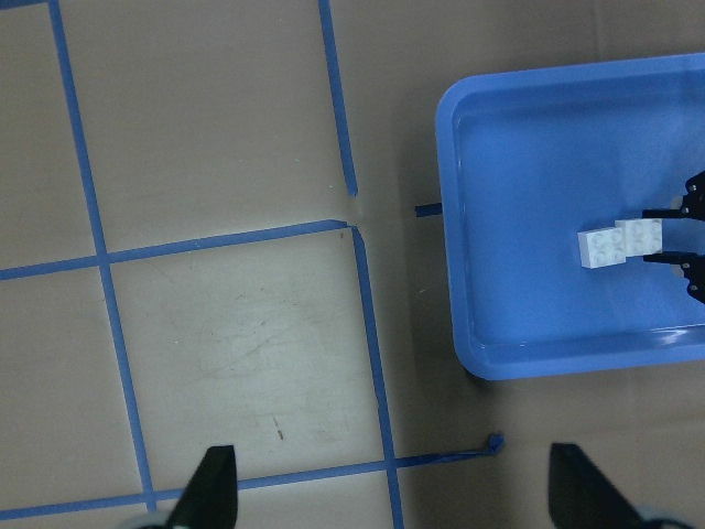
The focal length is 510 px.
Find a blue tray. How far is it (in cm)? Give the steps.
Pixel: (552, 153)
Edges: (568, 67), (594, 369)
Apparent size = sqrt((594 - 568)^2 + (369 - 67)^2) = 303 px
True size: about 26.5 cm
Depth = focal length * true size / apparent size = 510 * 26.5 / 303 = 44.6 cm
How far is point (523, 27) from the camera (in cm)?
45.8
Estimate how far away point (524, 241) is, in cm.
47.6
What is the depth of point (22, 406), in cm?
49.6
